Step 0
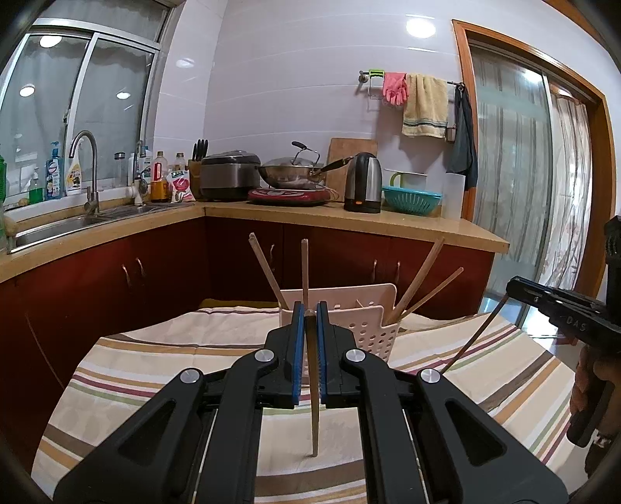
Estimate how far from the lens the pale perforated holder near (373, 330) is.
The camera depth at the pale perforated holder near (373, 330) is 12.5 inches.
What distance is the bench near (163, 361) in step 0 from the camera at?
As far as I can tell, the bench near (163, 361) in step 0 is 13.0 inches from the camera.
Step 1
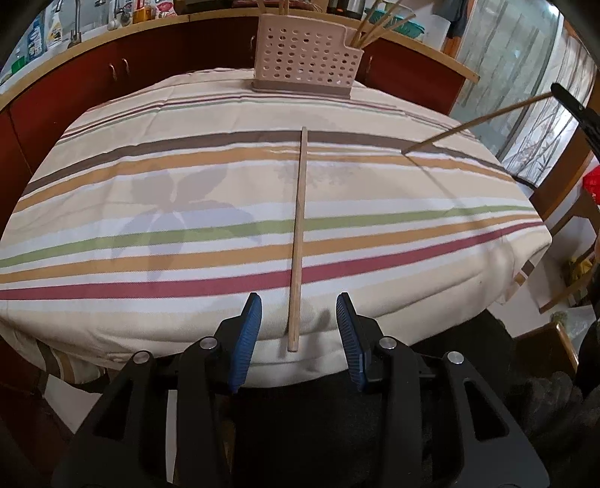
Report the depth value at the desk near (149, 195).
The estimated depth of the desk near (149, 195) from the camera is 6.7 inches.
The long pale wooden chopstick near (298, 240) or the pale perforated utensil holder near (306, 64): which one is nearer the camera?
Between the pale perforated utensil holder near (306, 64) and the long pale wooden chopstick near (298, 240), the nearer to the camera turns out to be the long pale wooden chopstick.
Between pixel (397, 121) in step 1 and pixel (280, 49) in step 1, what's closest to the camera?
Of pixel (397, 121) in step 1 and pixel (280, 49) in step 1, the one in front from the camera's view is pixel (280, 49) in step 1.
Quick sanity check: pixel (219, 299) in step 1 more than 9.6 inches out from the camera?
no
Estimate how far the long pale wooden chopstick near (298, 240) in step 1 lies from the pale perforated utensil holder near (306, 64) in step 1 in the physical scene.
The distance of the pale perforated utensil holder near (306, 64) in step 1 from the long pale wooden chopstick near (298, 240) in step 1 is about 12.6 inches.
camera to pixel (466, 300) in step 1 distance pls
Pixel (466, 300) in step 1 appears at a camera distance of 6.9 inches.
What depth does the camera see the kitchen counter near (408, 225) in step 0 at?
From where the picture was taken, the kitchen counter near (408, 225) in step 0 is about 27.0 inches away.
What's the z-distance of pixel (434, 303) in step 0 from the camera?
The distance from the camera to pixel (434, 303) in step 0 comes out to 28.1 inches.
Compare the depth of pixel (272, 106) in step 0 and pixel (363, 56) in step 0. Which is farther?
Looking at pixel (272, 106) in step 0 and pixel (363, 56) in step 0, the one further back is pixel (272, 106) in step 0.
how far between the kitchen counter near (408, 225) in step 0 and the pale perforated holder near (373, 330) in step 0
Going straight from the kitchen counter near (408, 225) in step 0 to the pale perforated holder near (373, 330) in step 0 covers 18.3 inches.
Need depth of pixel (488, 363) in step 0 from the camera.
As far as I can tell, pixel (488, 363) in step 0 is 13.6 inches from the camera.
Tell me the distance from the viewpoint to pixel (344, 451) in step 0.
The picture puts pixel (344, 451) in step 0 at a depth of 8.6 inches.
